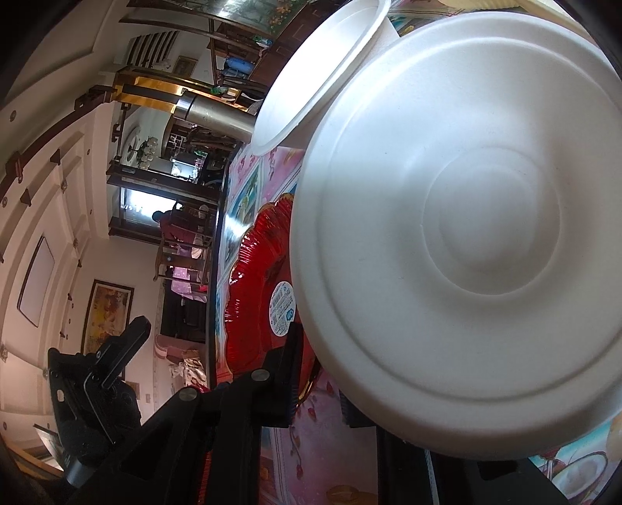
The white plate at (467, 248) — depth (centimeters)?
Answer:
6.5 centimeters
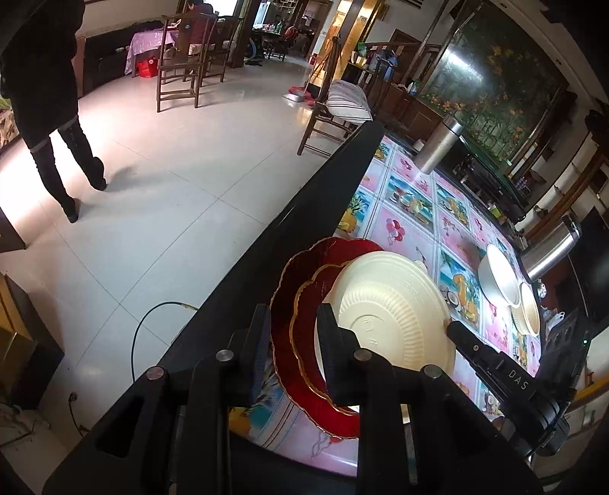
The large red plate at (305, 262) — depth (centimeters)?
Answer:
21.7 centimeters
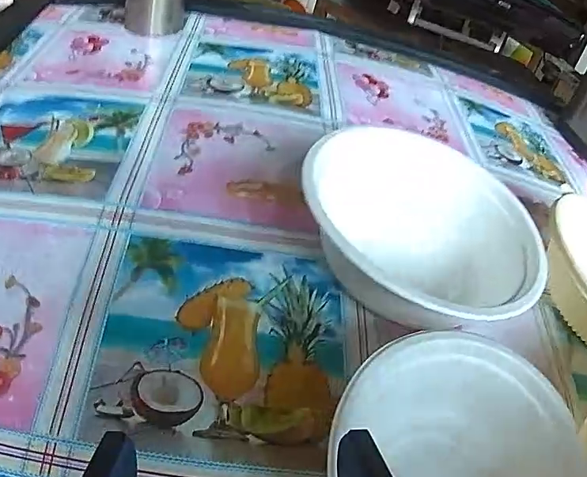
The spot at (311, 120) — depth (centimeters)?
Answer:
40.9 centimeters
